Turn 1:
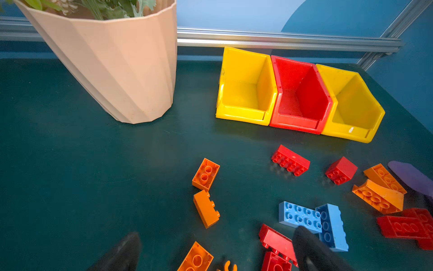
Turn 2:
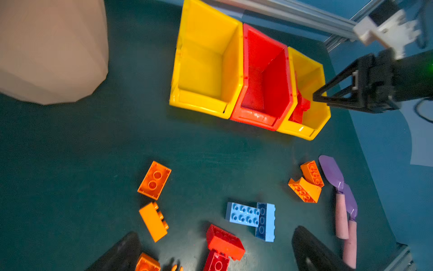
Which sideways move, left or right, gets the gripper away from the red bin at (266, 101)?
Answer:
left
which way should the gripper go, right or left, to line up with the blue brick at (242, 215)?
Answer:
right
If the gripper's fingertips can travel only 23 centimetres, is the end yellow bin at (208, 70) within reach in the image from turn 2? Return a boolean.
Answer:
false
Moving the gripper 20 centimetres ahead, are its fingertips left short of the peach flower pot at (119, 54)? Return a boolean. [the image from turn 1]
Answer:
false
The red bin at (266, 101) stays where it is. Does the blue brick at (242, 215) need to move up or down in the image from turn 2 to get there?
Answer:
up
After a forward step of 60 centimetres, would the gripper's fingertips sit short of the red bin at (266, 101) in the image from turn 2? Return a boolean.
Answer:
false
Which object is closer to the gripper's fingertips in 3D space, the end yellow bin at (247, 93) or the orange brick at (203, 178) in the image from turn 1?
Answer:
orange brick
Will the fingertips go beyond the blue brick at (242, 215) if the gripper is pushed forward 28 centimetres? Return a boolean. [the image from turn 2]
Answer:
true
